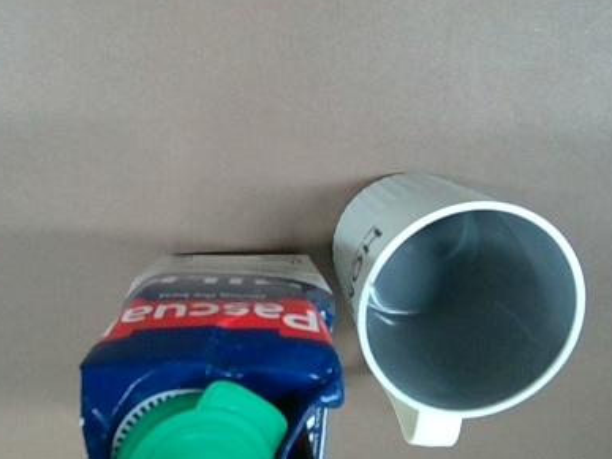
the milk at (209, 380) range from camera (m): 0.117
lens-to-surface at (181, 364) distance (m): 0.116
camera proximity the surface at (111, 298) vs the surface at (528, 356): surface at (528, 356)
more distant of the surface at (217, 37) / the surface at (347, 386): surface at (347, 386)
camera depth of the cup at (470, 317) (m): 0.287
the surface at (334, 67) z distance from camera (m): 0.291
